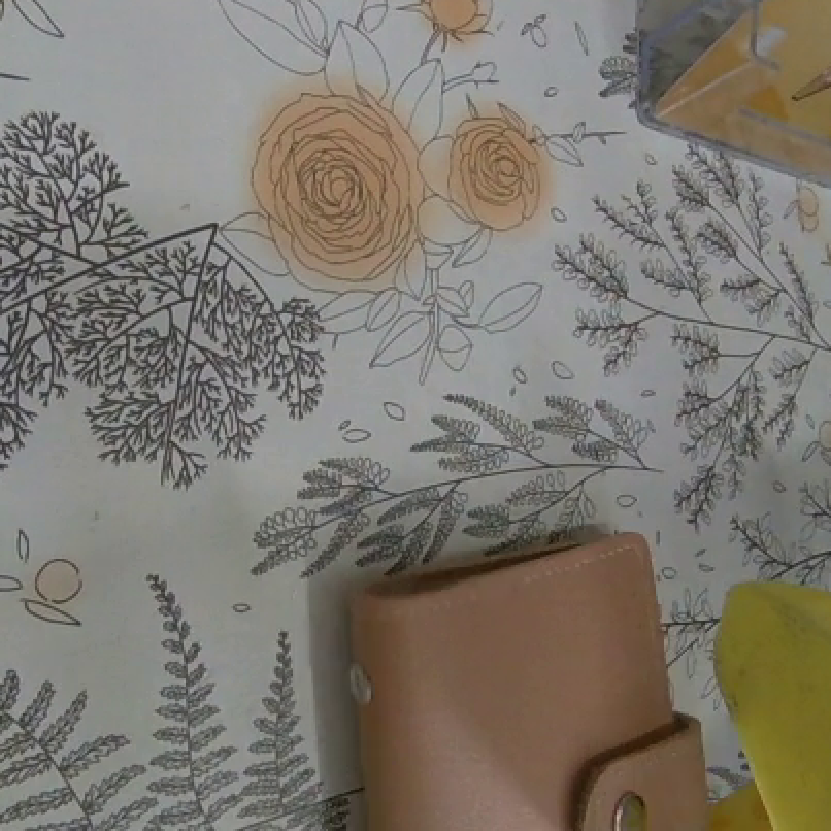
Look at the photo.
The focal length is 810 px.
Getting the TCP in line with the wallet at <510, 677> takes 1.5 inches right and 2.1 inches down.
Getting the TCP in line with the silver snap at <359, 681> takes 0.4 inches right and 1.9 inches down.
